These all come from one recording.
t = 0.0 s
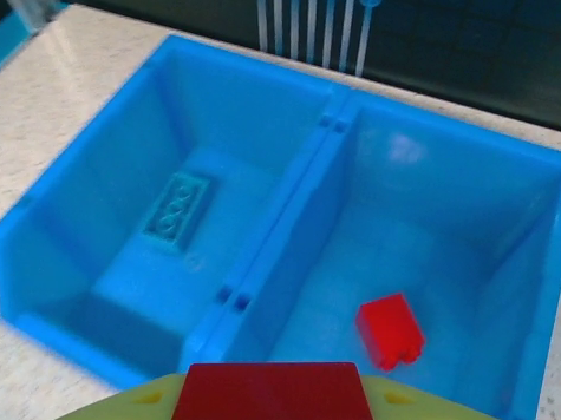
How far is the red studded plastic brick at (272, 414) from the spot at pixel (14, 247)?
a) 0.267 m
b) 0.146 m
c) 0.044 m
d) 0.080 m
a) 0.267 m
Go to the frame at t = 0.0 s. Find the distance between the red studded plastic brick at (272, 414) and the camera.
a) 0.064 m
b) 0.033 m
a) 0.064 m
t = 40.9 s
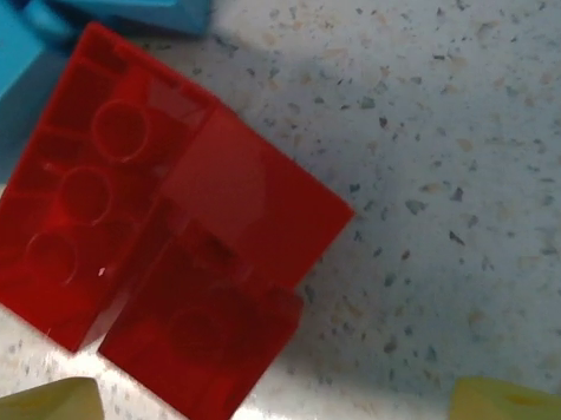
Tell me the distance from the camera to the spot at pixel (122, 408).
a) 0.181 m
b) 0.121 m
b) 0.121 m
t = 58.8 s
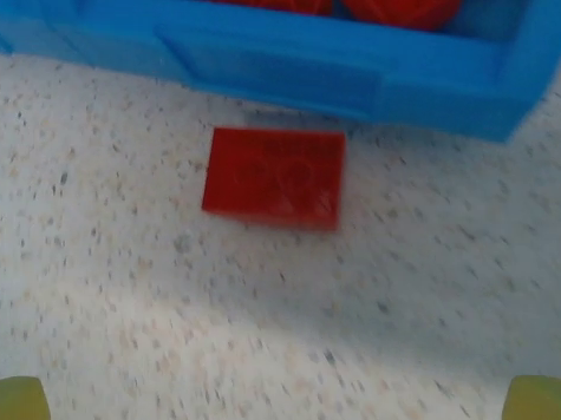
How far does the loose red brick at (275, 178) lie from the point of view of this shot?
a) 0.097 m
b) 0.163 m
b) 0.163 m
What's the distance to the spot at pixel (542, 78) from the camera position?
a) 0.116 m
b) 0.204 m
a) 0.116 m
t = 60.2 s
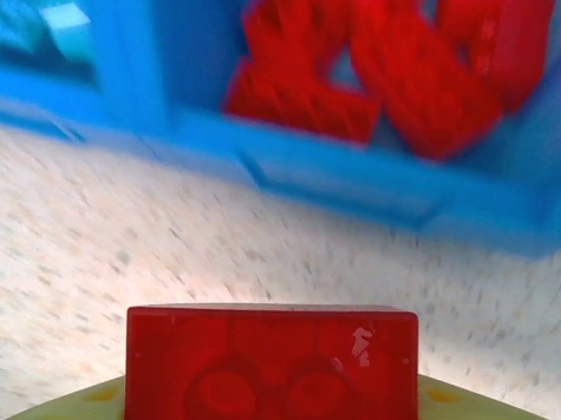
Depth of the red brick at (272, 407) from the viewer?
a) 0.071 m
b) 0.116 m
a) 0.071 m
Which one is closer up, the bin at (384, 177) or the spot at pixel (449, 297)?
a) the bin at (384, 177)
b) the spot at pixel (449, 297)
a) the bin at (384, 177)
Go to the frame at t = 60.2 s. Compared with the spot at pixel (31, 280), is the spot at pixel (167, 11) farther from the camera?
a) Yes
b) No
b) No
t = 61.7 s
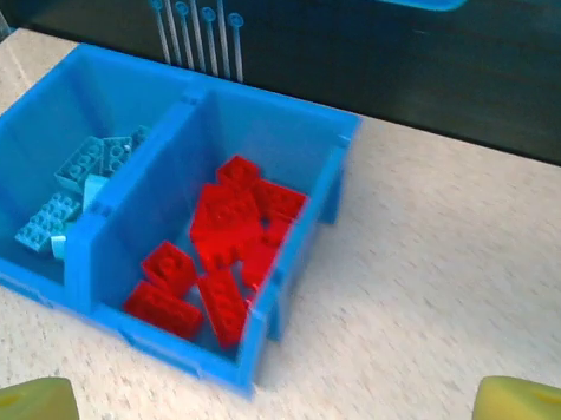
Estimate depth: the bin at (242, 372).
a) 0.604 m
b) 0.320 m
b) 0.320 m
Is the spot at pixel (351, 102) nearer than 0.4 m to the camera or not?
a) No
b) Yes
a) No
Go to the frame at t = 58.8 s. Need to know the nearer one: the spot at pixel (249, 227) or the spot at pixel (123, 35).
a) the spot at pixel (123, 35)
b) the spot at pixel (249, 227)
a) the spot at pixel (123, 35)
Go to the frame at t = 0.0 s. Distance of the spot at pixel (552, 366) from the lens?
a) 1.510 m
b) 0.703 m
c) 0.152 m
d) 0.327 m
d) 0.327 m
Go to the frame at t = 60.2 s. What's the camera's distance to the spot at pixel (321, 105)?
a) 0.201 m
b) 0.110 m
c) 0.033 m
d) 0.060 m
a) 0.201 m
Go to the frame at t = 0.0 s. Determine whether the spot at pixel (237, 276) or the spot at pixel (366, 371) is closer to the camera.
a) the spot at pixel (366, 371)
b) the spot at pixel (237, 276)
b) the spot at pixel (237, 276)
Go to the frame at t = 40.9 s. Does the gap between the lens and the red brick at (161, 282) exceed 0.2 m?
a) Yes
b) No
b) No
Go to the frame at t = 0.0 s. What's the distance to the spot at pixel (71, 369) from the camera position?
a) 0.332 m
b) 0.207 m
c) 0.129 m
a) 0.332 m
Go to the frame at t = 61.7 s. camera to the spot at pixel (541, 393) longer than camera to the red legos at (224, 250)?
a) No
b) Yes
a) No
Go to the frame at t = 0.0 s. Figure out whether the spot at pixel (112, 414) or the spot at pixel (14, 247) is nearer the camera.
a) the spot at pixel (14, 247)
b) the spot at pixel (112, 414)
b) the spot at pixel (112, 414)
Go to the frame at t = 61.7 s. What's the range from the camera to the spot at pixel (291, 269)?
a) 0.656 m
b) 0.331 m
b) 0.331 m
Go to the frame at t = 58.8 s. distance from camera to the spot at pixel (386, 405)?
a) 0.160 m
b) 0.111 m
a) 0.160 m
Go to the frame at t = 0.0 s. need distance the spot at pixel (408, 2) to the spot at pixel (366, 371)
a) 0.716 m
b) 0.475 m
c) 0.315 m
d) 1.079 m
c) 0.315 m
